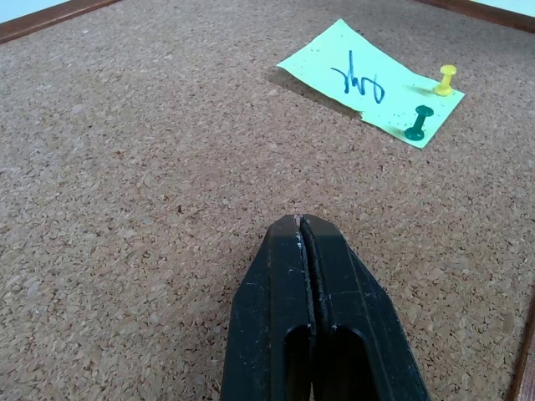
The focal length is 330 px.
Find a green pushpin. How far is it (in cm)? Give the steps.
Pixel: (415, 134)
Opposite edges: (411, 140), (427, 107)
Size in the image = √((427 − 411)² + (140 − 107)²) = 37 px
Actual size ≈ 1.5 cm
Distance = focal length × actual size ÷ size in the image = 330 × 1.5 ÷ 37 = 13.4 cm
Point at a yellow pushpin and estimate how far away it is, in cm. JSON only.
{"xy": [443, 89], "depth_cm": 16.0}
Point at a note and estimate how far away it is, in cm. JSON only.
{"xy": [340, 64], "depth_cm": 17.0}
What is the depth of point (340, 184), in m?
0.123
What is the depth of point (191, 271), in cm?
10.1
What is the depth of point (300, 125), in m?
0.143
